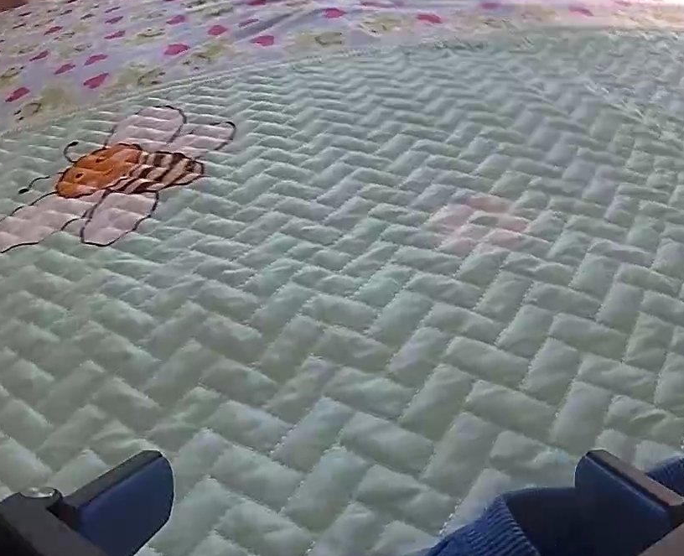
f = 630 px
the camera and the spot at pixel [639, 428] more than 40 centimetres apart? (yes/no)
no
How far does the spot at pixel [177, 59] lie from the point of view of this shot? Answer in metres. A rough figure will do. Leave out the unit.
0.57
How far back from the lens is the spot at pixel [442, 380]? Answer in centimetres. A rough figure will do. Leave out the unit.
21
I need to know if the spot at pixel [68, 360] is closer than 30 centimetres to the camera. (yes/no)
yes
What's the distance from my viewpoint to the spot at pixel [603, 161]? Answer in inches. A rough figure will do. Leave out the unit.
13
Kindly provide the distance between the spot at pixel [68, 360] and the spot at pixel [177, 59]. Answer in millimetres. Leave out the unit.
417
